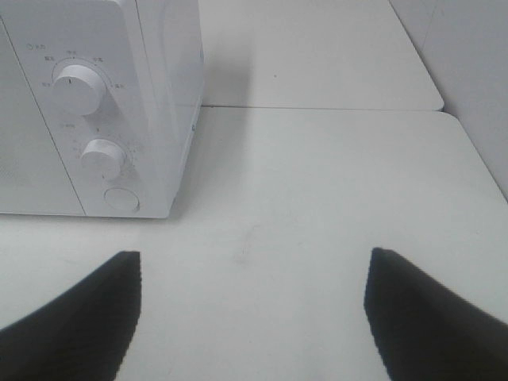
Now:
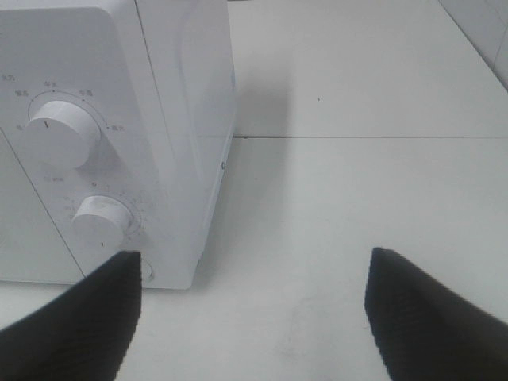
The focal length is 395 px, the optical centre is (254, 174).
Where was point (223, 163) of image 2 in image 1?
[193, 126]
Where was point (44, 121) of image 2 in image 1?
[69, 78]
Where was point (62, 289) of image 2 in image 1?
[62, 221]
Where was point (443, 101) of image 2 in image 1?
[376, 80]
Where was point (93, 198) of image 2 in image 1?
[96, 141]
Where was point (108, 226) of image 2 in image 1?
[108, 162]
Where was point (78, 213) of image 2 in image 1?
[86, 151]
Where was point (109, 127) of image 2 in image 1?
[113, 85]
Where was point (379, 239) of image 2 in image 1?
[315, 184]
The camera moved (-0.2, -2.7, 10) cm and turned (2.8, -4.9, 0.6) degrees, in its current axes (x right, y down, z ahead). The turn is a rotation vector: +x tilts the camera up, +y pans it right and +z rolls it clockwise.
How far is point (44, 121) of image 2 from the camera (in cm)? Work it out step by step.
In image 1: (69, 78)
Lens distortion: small
Corrected for the turn = (69, 78) rotated by (-2.8, 4.9, -0.6) degrees = (109, 103)
Parallax in x = 109 - 44 = 65 px
Pixels from centre = 109 - 254 = -145 px
Depth = (focal length × move right - pixels from centre × move ahead) / parallax = (395 × (-0.2) - (-145) × 10) / 65 = (-79 - (-1450)) / 65 = 1371 / 65 = 21.1 cm
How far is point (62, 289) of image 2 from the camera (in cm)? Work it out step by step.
In image 1: (62, 221)
Lens distortion: small
Corrected for the turn = (62, 221) rotated by (-2.8, 4.9, -0.6) degrees = (102, 240)
Parallax in y = 240 - 289 = -49 px
Pixels from centre = 240 - 174 = 66 px
Depth = (focal length × move down - pixels from centre × move ahead) / parallax = (395 × (-2.7) - 66 × 10) / (-49) = (-1066.5 - 660) / (-49) = -1726.5 / (-49) = 35.2 cm
